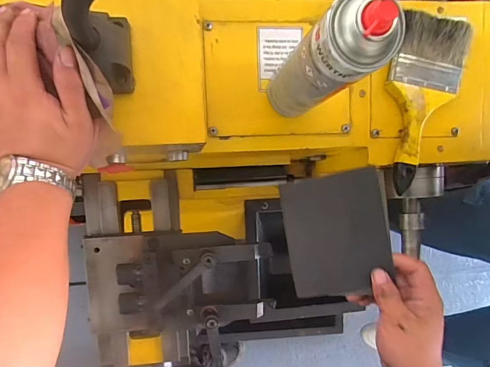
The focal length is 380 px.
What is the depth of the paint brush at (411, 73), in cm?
49.2
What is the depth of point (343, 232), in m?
0.42
